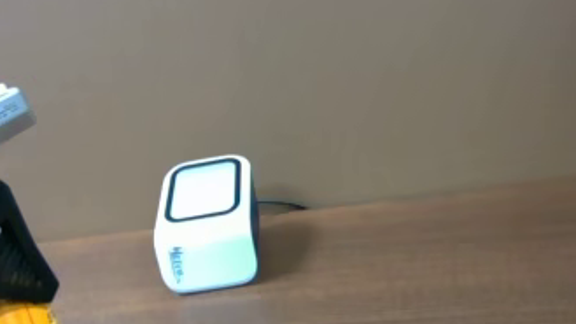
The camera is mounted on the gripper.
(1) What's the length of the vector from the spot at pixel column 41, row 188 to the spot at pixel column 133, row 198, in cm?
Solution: around 11.5 centimeters
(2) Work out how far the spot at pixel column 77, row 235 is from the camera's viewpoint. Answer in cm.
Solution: around 70.8 centimeters
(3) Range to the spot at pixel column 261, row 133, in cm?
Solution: around 62.5 centimeters
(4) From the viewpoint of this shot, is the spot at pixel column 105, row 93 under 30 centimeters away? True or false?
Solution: false
